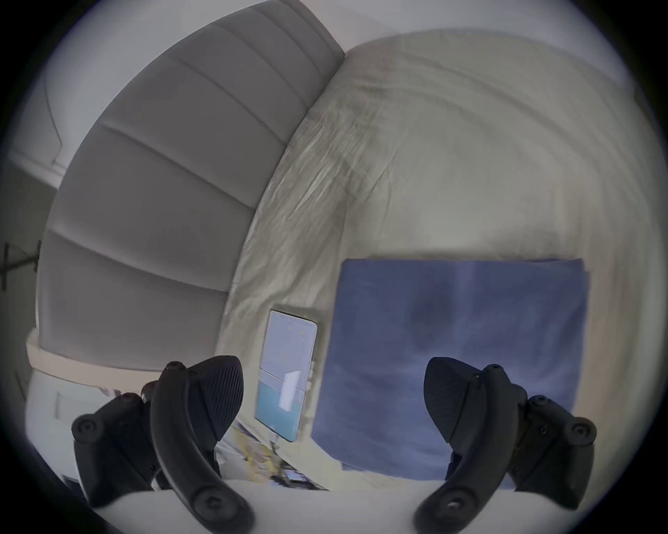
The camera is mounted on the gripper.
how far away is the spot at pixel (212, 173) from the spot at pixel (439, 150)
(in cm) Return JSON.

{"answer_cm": 36.1}

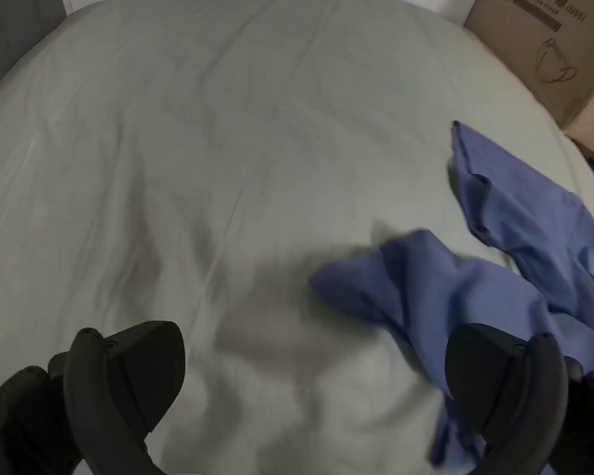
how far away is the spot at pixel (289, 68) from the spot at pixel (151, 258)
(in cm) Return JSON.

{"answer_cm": 23.0}

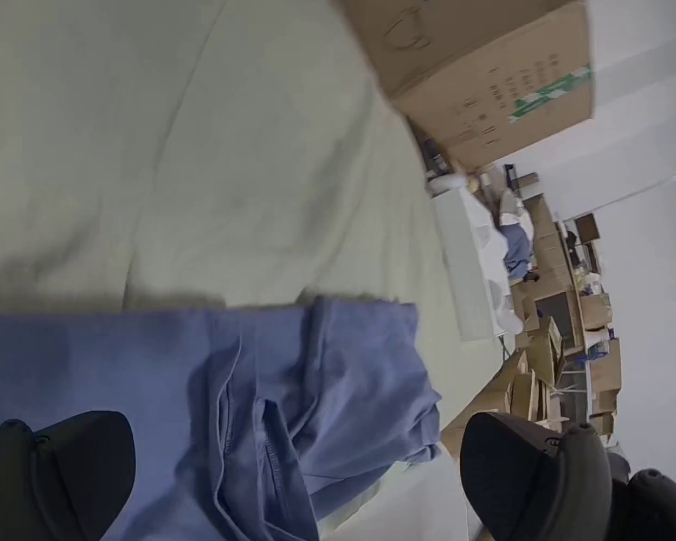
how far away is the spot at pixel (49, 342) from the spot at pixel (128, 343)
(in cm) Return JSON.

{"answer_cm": 4.5}

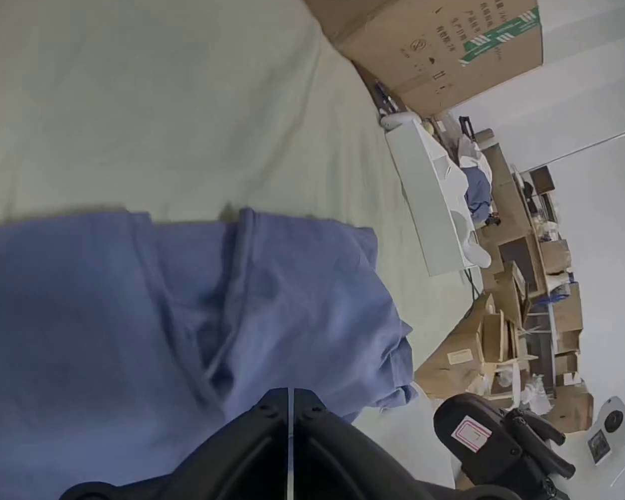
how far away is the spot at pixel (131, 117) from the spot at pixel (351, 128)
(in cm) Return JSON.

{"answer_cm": 31.4}

